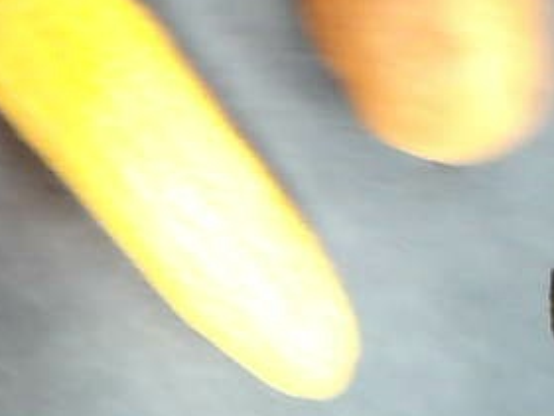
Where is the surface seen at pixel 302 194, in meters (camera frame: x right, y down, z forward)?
(0.007, -0.004, 0.263)

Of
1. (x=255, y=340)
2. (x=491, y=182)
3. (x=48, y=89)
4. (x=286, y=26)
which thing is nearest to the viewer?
(x=48, y=89)

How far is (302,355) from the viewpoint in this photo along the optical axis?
22.8cm

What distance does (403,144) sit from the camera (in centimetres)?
24.3

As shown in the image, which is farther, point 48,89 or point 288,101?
point 288,101

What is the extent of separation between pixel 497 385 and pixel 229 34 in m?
0.136

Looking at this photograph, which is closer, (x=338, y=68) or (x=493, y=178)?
(x=338, y=68)

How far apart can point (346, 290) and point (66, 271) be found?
0.082 metres

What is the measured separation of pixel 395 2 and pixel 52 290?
116 millimetres

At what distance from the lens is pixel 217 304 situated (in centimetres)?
21.7

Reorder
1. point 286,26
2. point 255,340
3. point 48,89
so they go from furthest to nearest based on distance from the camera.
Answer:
point 286,26 → point 255,340 → point 48,89

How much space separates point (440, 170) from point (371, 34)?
0.069m

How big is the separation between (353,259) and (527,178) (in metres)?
0.065

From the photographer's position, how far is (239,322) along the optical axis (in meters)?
0.220

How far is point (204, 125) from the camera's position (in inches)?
8.40

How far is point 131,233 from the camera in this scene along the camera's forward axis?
211mm

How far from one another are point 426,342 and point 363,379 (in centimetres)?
2.3

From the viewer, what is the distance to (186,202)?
8.22 inches

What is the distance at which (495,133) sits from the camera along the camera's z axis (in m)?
0.237

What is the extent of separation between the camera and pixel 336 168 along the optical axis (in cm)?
26.6

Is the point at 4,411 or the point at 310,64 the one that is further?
the point at 310,64

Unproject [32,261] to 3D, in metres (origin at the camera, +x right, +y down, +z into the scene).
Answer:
(-0.064, 0.014, 0.237)

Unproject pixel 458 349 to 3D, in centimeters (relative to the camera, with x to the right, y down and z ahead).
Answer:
(5.5, 4.3, 28.1)
